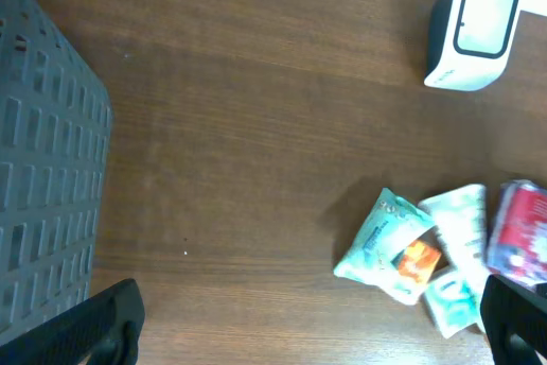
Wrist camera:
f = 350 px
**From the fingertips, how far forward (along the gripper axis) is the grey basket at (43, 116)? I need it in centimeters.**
around 14.8 centimeters

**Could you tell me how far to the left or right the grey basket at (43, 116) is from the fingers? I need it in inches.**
7.1 inches left

